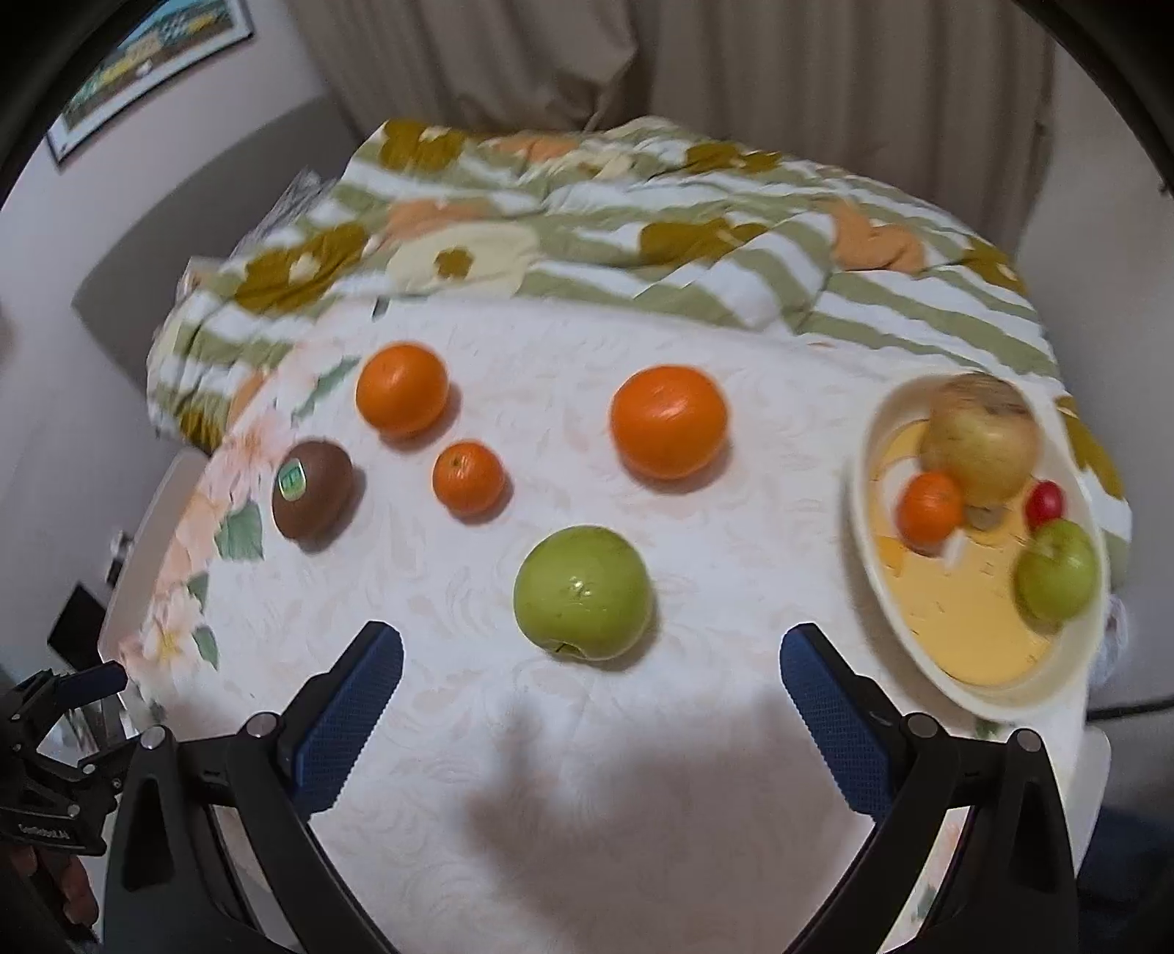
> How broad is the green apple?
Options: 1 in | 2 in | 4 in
2 in
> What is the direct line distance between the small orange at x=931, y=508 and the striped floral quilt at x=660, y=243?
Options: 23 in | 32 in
23 in
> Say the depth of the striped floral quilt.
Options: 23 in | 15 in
23 in
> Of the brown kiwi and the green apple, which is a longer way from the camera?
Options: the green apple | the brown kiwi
the brown kiwi
